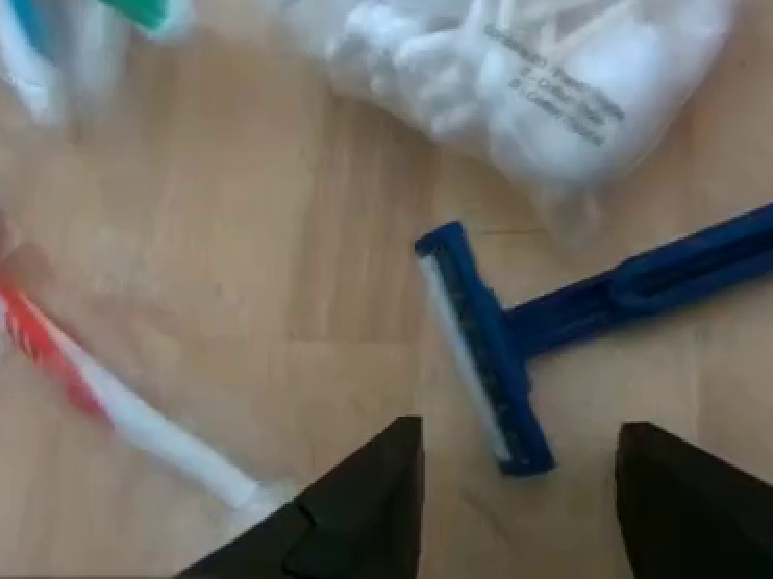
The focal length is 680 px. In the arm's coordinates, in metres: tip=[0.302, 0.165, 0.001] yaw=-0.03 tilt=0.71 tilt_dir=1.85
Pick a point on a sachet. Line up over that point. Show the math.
Sachet: at (509, 44)
Spot straight below the gripper: (517, 444)
Gap right in the image: about 0.004 m
Gap up in the image: about 0.061 m
Image right, in the arm's axes = (cos(yaw), sin(yaw)) = (cos(-0.03), sin(-0.03)) = (1.000, -0.030)
Image up, in the arm's axes = (-sin(yaw), cos(yaw)) = (0.030, 1.000)
Move = gap right * image right + gap up * image up = 0.004 * (1.000, -0.030) + 0.061 * (0.030, 1.000) = (0.006, 0.061) m
Target = tip + move = (0.302, 0.165) + (0.006, 0.061) = (0.308, 0.226) m
Length of the move = sqrt(0.006^2 + 0.061^2) = 0.061 m
Lined up already (within 0.02 m)? 0.061 >= 0.02, so no
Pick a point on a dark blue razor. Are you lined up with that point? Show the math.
Dark blue razor: at (499, 375)
Spot straight below the gripper: (517, 444)
Gap right in the image: about -0.001 m
Gap up in the image: about 0.011 m
Image right, in the arm's axes = (cos(yaw), sin(yaw)) = (cos(-0.03), sin(-0.03)) = (1.000, -0.030)
Image up, in the arm's axes = (-sin(yaw), cos(yaw)) = (0.030, 1.000)
Move = gap right * image right + gap up * image up = -0.001 * (1.000, -0.030) + 0.011 * (0.030, 1.000) = (-0.001, 0.011) m
Target = tip + move = (0.302, 0.165) + (-0.001, 0.011) = (0.301, 0.176) m
Length of the move = sqrt((-0.001)^2 + 0.011^2) = 0.011 m
Lined up (within 0.02 m)? 0.011 < 0.02, so yes
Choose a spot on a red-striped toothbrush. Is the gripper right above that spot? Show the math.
Red-striped toothbrush: at (34, 336)
Spot straight below the gripper: (517, 444)
Gap right in the image: about -0.095 m
Gap up in the image: about 0.024 m
Image right, in the arm's axes = (cos(yaw), sin(yaw)) = (cos(-0.03), sin(-0.03)) = (1.000, -0.030)
Image up, in the arm's axes = (-sin(yaw), cos(yaw)) = (0.030, 1.000)
Move = gap right * image right + gap up * image up = -0.095 * (1.000, -0.030) + 0.024 * (0.030, 1.000) = (-0.094, 0.027) m
Target = tip + move = (0.302, 0.165) + (-0.094, 0.027) = (0.208, 0.192) m
Length of the move = sqrt((-0.094)^2 + 0.027^2) = 0.098 m
Lined up (within 0.02 m)? 0.098 >= 0.02, so no
